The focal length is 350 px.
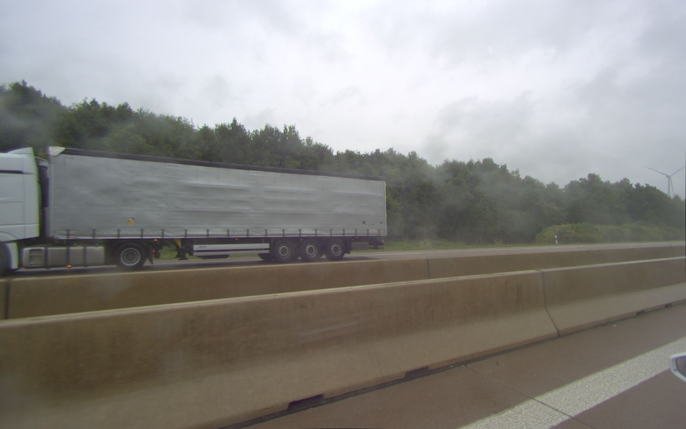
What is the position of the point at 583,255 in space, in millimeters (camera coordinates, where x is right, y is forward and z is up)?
(6612, 9773, -1019)

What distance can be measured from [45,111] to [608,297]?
50777 mm

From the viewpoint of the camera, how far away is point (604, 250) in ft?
34.1

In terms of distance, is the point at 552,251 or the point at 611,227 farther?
the point at 611,227

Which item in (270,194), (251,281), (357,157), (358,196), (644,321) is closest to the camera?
(251,281)

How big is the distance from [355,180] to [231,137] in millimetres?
32580

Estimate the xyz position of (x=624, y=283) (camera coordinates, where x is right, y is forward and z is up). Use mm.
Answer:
(4730, 5972, -1085)

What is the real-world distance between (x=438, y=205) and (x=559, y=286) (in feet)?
205

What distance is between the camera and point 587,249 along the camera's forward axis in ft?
32.7

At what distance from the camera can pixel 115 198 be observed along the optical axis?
12280 millimetres

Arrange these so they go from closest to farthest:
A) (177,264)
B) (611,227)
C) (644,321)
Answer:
(177,264), (644,321), (611,227)

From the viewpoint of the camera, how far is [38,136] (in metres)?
34.6

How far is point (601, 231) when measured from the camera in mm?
52798

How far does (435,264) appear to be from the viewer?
684 cm

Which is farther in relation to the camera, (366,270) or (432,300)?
(366,270)

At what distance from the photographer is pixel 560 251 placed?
30.1 feet

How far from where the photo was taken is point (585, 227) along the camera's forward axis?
170 ft

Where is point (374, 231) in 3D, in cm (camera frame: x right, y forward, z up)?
(151, 1808, -71)

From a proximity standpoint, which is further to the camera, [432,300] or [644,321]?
[644,321]

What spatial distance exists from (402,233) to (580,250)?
9622mm

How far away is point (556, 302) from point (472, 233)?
5958 cm

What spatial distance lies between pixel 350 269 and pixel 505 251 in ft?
13.5

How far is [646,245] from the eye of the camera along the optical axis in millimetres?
12093
